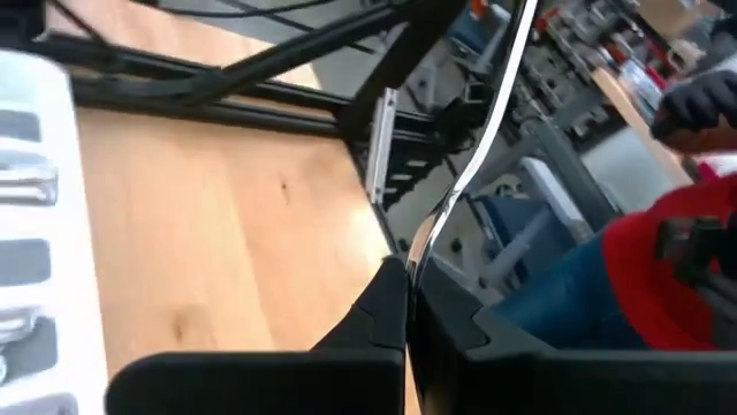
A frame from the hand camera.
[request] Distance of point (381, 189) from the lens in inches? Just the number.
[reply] 20.2
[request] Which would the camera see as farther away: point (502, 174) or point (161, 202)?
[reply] point (502, 174)
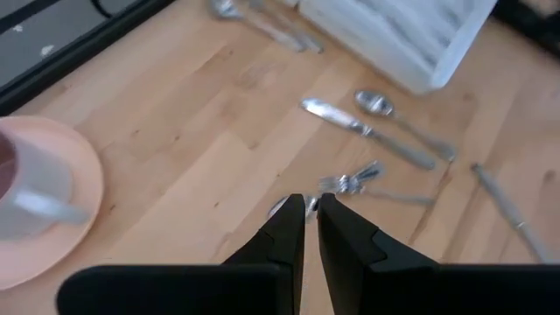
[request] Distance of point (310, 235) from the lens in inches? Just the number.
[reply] 13.8
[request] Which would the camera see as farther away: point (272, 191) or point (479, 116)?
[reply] point (479, 116)
